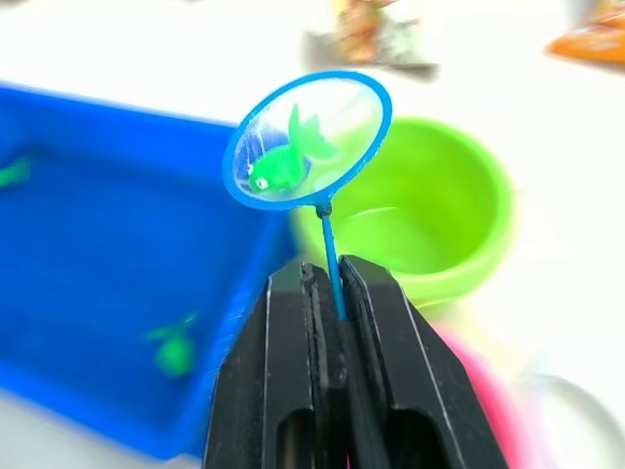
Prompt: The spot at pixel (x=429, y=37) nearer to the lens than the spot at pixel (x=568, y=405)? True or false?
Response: False.

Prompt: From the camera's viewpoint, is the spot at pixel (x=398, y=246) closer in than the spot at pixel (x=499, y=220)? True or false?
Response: False.

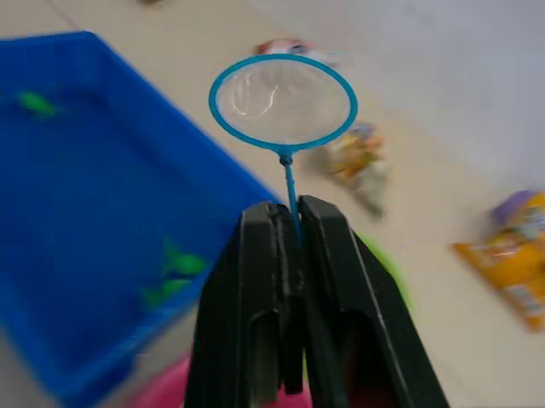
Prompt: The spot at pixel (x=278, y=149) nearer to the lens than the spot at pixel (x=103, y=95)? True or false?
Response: True.

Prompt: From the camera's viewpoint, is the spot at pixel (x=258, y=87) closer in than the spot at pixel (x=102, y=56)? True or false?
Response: True.

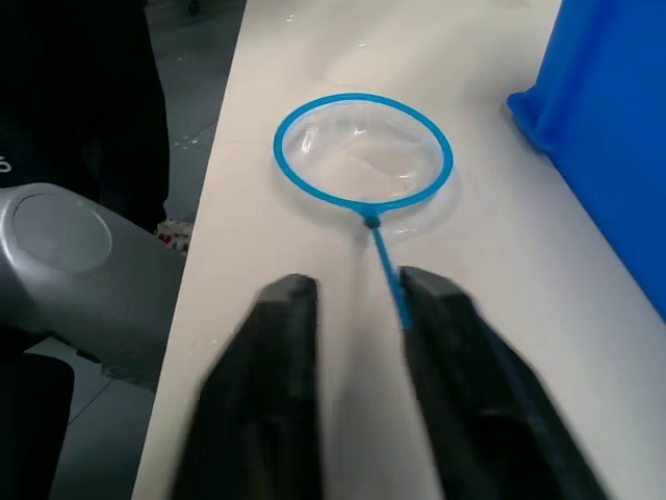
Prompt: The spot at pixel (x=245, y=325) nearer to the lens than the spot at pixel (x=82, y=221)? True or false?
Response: True.

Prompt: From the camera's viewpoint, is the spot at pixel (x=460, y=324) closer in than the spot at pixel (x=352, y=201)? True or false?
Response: True.

